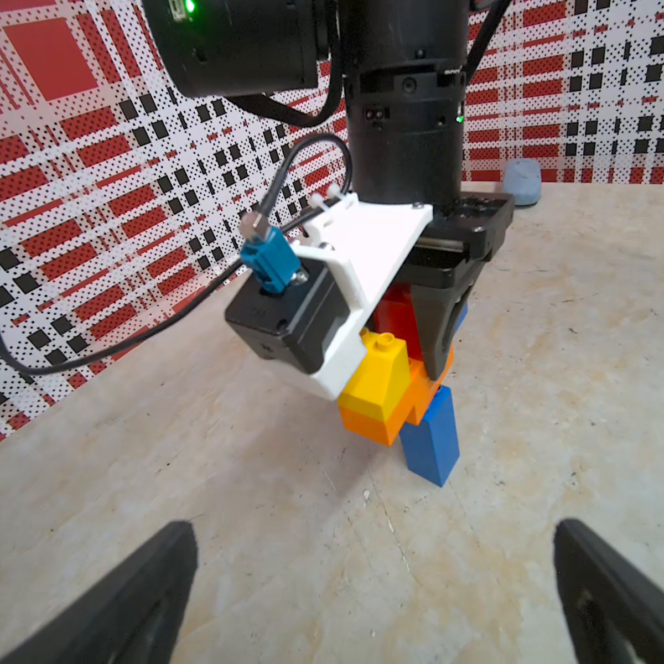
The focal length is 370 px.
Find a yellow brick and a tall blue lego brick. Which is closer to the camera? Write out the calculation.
Yellow brick: pixel (377, 385), depth ≈ 18.6 cm
Tall blue lego brick: pixel (429, 441), depth ≈ 26.2 cm
Comparison: 18.6 < 26.2
Answer: yellow brick
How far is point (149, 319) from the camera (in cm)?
62.5
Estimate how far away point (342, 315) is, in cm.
13.6
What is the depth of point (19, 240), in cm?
47.5
